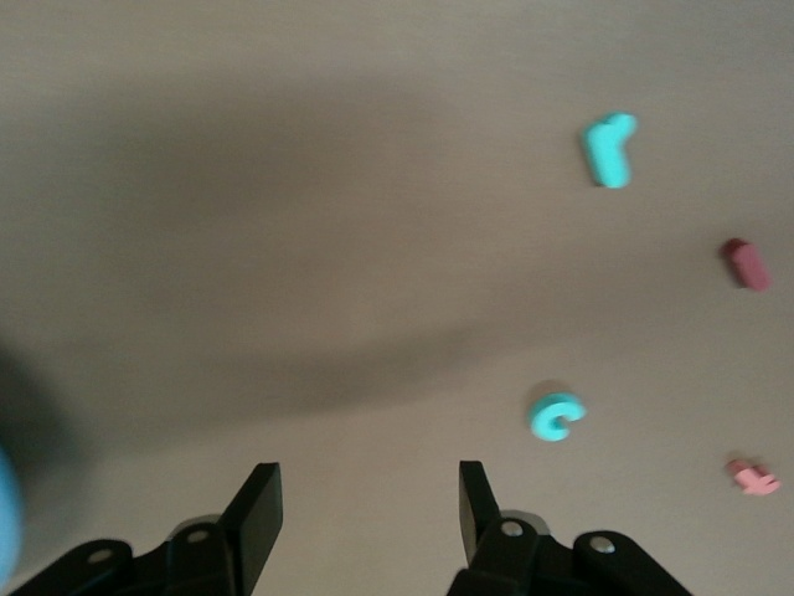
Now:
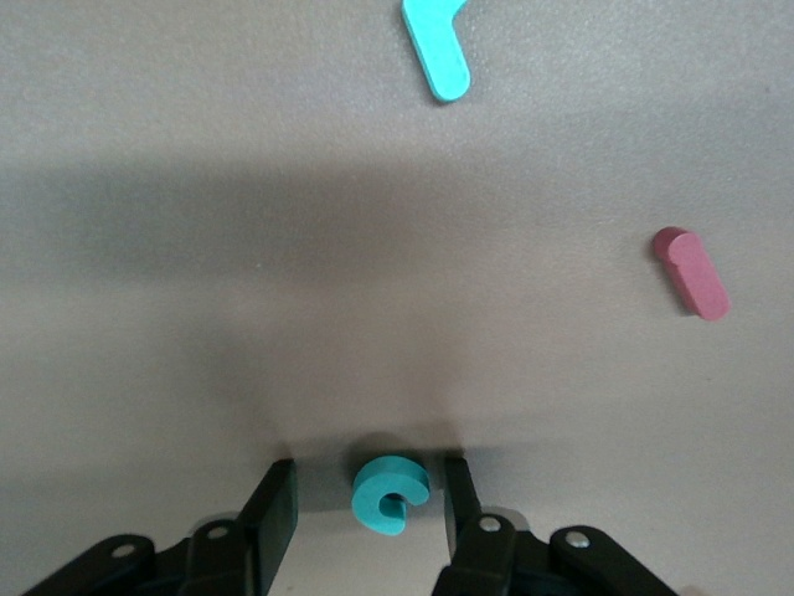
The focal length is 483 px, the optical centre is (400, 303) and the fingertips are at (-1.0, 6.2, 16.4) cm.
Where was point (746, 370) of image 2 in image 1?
[774, 317]
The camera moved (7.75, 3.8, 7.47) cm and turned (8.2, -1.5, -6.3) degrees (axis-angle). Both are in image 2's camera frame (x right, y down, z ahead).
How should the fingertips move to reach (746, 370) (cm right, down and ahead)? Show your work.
Same point in image 1: (774, 317)
Lens distortion: small
Without the rotation = (774, 317) rotated by (-8.2, 1.5, 6.3) degrees = (795, 432)
Disparity in y = 432 - 370 = 62 px
Pixels from centre = 432 - 303 = 129 px
Depth = (focal length * move down - pixels from centre * move ahead) / disparity = (483 * 3.8 - 129 * 7.47) / 62 = (1835.4 - 963.63) / 62 = 871.77 / 62 = 14.1 cm
Right of the camera = (x - centre x) * depth / focal length = (746 - 400) * 14.1 / 483 = 10.1 cm
Down from the camera = (y - centre y) * depth / focal length = (370 - 303) * 14.1 / 483 = 2.0 cm
Offset = (right, down, depth) - fingertips = (10.1, 2.0, 14.1) - (-1.0, 6.2, 16.4) = (11.1, -4.2, -2.3) cm
Would closing now pinch that exact spot? no
